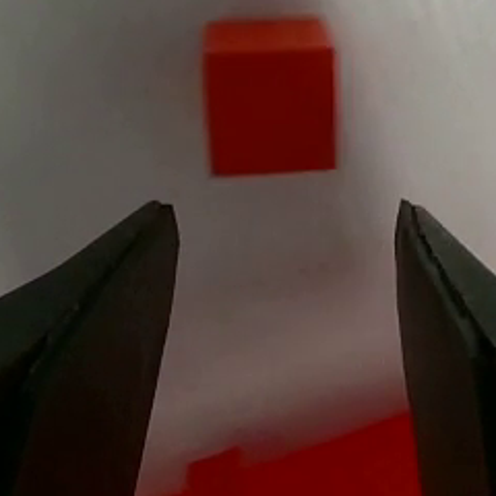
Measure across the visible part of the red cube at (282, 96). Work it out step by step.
Actual size ≈ 2.4 cm
Opposite edges: (203, 98), (335, 95)
Size in the image = √((335 − 203)² + (98 − 95)²) = 132 px
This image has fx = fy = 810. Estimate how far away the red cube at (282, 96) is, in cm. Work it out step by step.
Depth = focal length × actual size ÷ size in the image = 810 × 2.4 ÷ 132 = 14.7 cm
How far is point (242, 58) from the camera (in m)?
0.148
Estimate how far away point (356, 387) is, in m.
0.207
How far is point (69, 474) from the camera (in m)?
0.089
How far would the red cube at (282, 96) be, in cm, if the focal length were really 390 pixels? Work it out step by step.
Depth = focal length × actual size ÷ size in the image = 390 × 2.4 ÷ 132 = 7.1 cm
